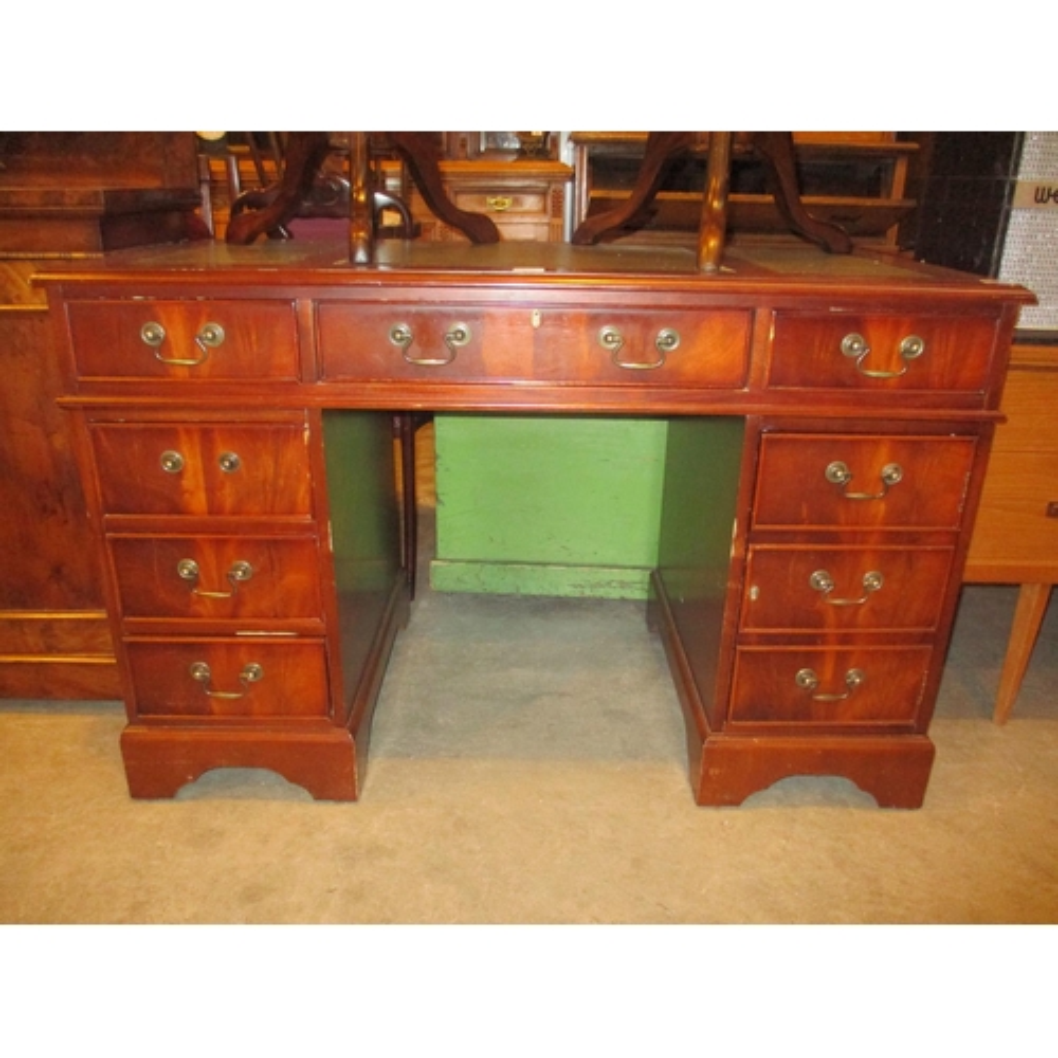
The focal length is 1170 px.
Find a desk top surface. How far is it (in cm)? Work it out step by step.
Position in the image: (530, 267)
Edges: (39, 276), (1029, 293)
Size in pixels = √((1029 − 39)² + (293 − 276)²) = 990 px
Physical size ≈ 135.9 cm
Depth = focal length × physical size / size in pixels = 1170 × 135.9 / 990 = 160.6 cm
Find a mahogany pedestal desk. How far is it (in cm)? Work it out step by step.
Position in the image: (532, 329)
Edges: (83, 472), (972, 489)
Size in pixels = √((972 − 83)² + (489 − 472)²) = 889 px
Physical size ≈ 122.1 cm
Depth = focal length × physical size / size in pixels = 1170 × 122.1 / 889 = 160.7 cm
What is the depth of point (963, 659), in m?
2.216
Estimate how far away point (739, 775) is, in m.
1.746
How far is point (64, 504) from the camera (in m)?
1.848
